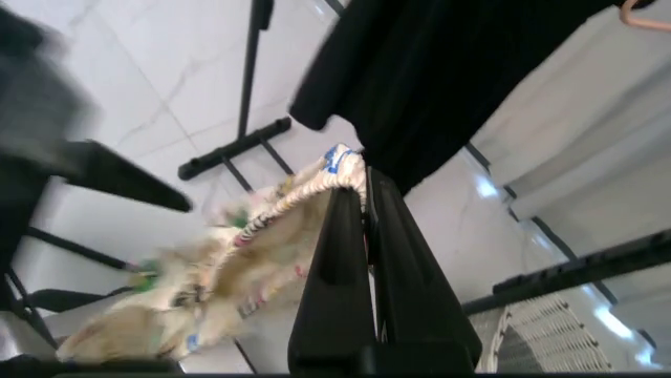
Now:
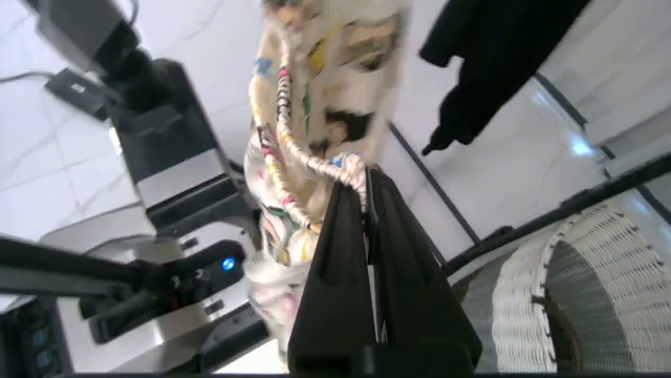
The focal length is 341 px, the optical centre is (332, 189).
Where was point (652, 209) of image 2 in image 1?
[553, 244]
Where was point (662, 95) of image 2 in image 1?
[551, 141]
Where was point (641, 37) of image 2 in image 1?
[528, 86]
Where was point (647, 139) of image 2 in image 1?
[543, 181]
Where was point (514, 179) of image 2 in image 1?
[432, 228]
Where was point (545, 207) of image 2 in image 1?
[464, 255]
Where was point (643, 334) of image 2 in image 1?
out of view
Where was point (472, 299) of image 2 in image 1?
out of view
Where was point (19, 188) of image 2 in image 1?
out of view
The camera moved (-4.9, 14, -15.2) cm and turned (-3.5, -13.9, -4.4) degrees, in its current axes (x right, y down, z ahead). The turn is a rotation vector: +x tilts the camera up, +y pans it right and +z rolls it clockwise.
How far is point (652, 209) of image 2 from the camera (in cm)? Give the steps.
In image 1: (553, 244)
Lens distortion: small
With the camera's turn undone = (553, 244) rotated by (3.5, 13.9, 4.4) degrees = (686, 256)
Parallax in y = 256 - 209 = 47 px
Pixels from centre = 256 - 189 = 67 px
Depth = (focal length * move down - pixels from centre * move ahead) / parallax = (341 * 14 - 67 * (-15.2)) / 47 = (4774 - (-1018.4)) / 47 = 5792.4 / 47 = 123.2 cm
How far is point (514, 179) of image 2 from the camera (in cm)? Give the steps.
In image 1: (432, 228)
Lens distortion: small
With the camera's turn undone = (432, 228) rotated by (3.5, 13.9, 4.4) degrees = (527, 222)
Parallax in y = 222 - 179 = 43 px
Pixels from centre = 222 - 189 = 33 px
Depth = (focal length * move down - pixels from centre * move ahead) / parallax = (341 * 14 - 33 * (-15.2)) / 43 = (4774 - (-501.6)) / 43 = 5275.6 / 43 = 122.7 cm
